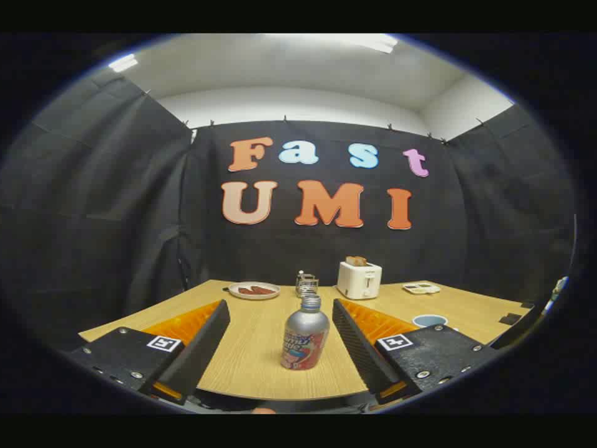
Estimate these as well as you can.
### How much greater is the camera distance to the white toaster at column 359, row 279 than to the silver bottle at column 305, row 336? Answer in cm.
About 43.2cm

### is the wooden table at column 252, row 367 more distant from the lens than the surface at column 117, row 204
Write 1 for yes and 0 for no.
0

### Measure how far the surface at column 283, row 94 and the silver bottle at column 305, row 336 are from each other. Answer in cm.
About 165.7cm

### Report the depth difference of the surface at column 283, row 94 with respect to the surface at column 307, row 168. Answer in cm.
About 24.5cm

